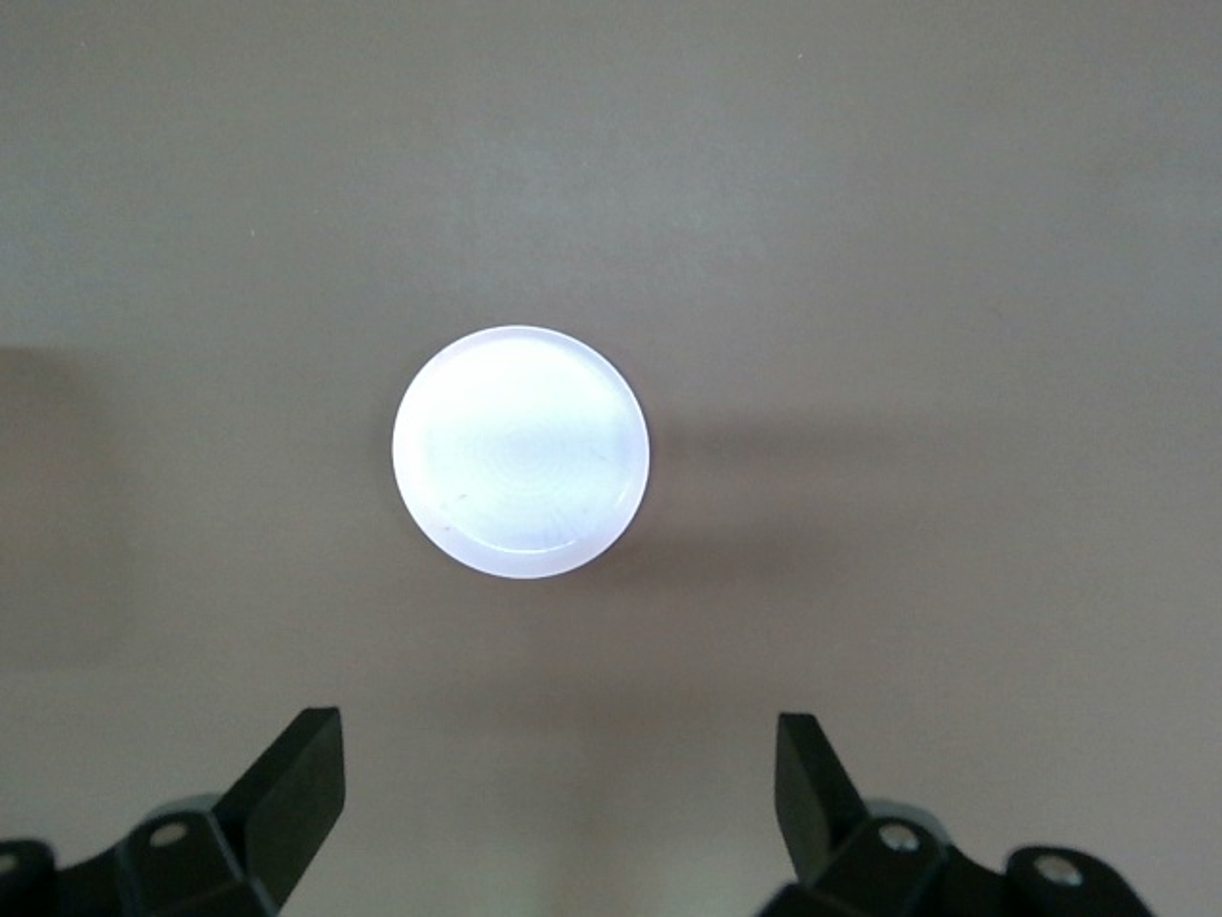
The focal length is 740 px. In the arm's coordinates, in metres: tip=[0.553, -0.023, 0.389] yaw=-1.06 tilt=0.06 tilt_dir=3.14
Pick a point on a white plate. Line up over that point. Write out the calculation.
White plate: at (520, 449)
Going straight down, the gripper lands at: (611, 453)
Offset right in the picture ≈ -0.068 m
Offset up in the picture ≈ 0.004 m
Picture right, in the arm's axes = (cos(yaw), sin(yaw)) = (cos(-1.06), sin(-1.06)) = (0.489, -0.872)
Picture up, in the arm's axes = (-sin(yaw), cos(yaw)) = (0.872, 0.489)
Move = offset right × picture right + offset up × picture up = -0.068 × (0.489, -0.872) + 0.004 × (0.872, 0.489) = (-0.030, 0.061) m
New position = tip + move = (0.553, -0.023) + (-0.030, 0.061) = (0.523, 0.038) m
Length of the move = √((-0.030)² + 0.061²) = 0.068 m
Lined up already (within 0.02 m)? 0.068 ≥ 0.02, so no
